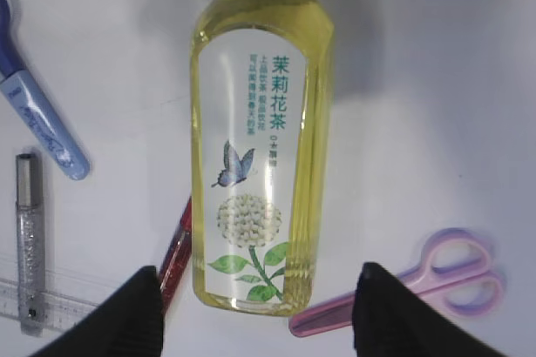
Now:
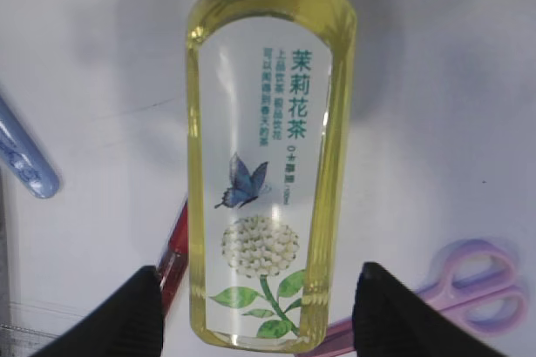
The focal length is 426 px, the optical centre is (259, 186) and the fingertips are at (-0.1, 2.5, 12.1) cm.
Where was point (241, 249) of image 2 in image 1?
[233, 222]
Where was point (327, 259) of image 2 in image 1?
[307, 239]
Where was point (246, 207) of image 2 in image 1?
[237, 186]
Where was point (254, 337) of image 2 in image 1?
[245, 300]
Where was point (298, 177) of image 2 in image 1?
[280, 162]
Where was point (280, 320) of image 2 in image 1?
[266, 286]
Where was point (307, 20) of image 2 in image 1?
[284, 32]
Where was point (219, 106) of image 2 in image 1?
[214, 102]
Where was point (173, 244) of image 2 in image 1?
[184, 223]
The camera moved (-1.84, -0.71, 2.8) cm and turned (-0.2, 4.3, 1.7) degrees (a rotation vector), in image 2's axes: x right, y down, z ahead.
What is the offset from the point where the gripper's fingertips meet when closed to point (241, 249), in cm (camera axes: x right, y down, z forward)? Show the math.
In image 1: (233, 222)
Lens distortion: small
Without the rotation = (233, 222) rotated by (0.2, -4.3, -1.7) degrees = (202, 222)
Parallax in x = 202 − 241 = -39 px
Pixels from centre = 202 − 259 = -57 px
Depth = (focal length × move right − pixels from centre × move ahead) / parallax = (426 × (-1.84) − (-57) × 2.8) / (-39) = (-783.84 − (-159.6)) / (-39) = -624.24 / (-39) = 16.0 cm
Right of the camera = (x − centre x) × depth / focal length = (241 − 259) × 16.0 / 426 = -0.7 cm
Down from the camera = (y − centre y) × depth / focal length = (249 − 186) × 16.0 / 426 = 2.4 cm
Offset = (right, down, depth) − fingertips = (-0.7, 2.4, 16.0) − (-0.1, 2.5, 12.1) = (-0.6, -0.1, 3.9) cm
Would the fingertips close on that exact spot? no
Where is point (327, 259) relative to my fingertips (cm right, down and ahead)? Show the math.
In image 1: (307, 239)
Lens distortion: small
Without the rotation = (307, 239) rotated by (0.2, -4.3, -1.7) degrees = (276, 236)
Parallax in x = 276 − 327 = -51 px
Pixels from centre = 276 − 259 = 17 px
Depth = (focal length × move right − pixels from centre × move ahead) / parallax = (426 × (-1.84) − 17 × 2.8) / (-51) = (-783.84 − 47.6) / (-51) = -831.44 / (-51) = 16.3 cm
Right of the camera = (x − centre x) × depth / focal length = (327 − 259) × 16.3 / 426 = 2.6 cm
Down from the camera = (y − centre y) × depth / focal length = (259 − 186) × 16.3 / 426 = 2.8 cm
Offset = (right, down, depth) − fingertips = (2.6, 2.8, 16.3) − (-0.1, 2.5, 12.1) = (2.7, 0.3, 4.2) cm
Would the fingertips close on that exact spot? no
